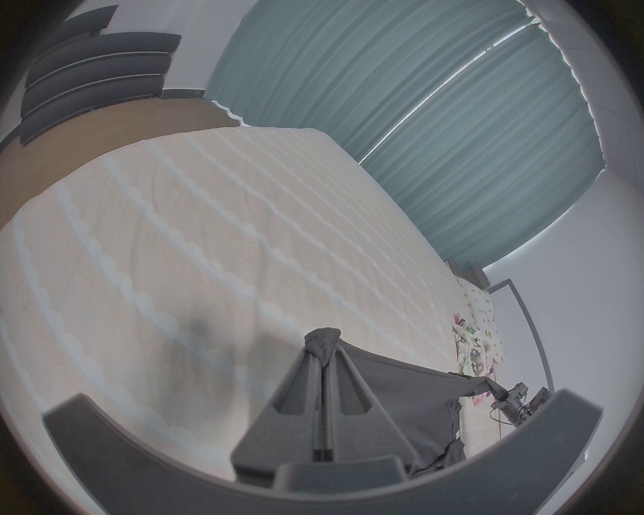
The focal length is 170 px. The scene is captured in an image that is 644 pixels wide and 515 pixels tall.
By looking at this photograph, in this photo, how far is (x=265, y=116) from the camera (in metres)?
1.243

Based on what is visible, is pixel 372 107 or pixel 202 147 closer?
pixel 202 147

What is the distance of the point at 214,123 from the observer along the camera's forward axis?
111.7 cm

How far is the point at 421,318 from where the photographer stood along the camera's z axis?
16.90 inches

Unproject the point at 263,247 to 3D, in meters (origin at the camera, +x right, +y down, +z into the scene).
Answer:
(-0.079, -0.014, 0.232)

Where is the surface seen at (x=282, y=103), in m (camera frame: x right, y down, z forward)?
(-0.316, -1.270, 1.136)

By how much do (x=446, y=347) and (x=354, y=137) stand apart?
1425 mm

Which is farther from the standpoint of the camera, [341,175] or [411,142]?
[411,142]

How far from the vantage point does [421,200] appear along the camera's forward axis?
52.31 inches

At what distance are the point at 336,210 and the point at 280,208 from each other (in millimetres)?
171

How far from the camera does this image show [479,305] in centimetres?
102.6

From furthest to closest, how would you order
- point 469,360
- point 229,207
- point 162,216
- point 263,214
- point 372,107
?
point 372,107
point 469,360
point 263,214
point 229,207
point 162,216

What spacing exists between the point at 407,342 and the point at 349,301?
7.25 inches

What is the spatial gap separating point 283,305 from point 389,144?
1.422m

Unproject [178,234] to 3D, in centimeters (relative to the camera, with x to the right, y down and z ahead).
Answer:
(-16.1, -2.6, 16.5)

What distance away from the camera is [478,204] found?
1160mm

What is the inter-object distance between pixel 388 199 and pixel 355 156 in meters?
0.575

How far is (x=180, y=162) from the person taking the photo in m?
0.205

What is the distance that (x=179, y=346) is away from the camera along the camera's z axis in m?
0.115

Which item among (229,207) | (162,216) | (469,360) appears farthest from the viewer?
(469,360)

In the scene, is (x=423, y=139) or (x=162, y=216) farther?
(x=423, y=139)

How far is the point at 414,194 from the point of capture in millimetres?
1319
